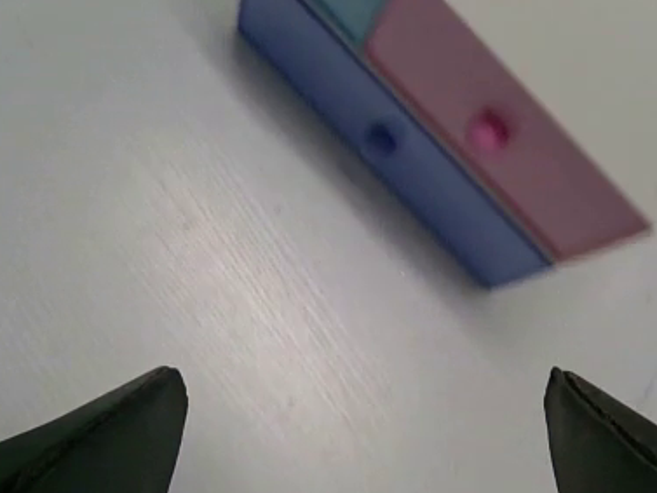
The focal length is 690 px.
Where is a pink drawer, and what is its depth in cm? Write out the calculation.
Position in the image: (420, 46)
Edge pixels: (385, 7), (603, 244)
Size in the image = √((603 − 385)² + (244 − 7)²) = 322 px
Physical size ≈ 14.7 cm
Depth = focal length × physical size / size in the image = 690 × 14.7 / 322 = 31.5 cm
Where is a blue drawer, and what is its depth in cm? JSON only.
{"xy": [277, 25], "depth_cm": 37.8}
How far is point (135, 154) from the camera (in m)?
0.383
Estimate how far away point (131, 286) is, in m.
0.372
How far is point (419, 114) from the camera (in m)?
0.346
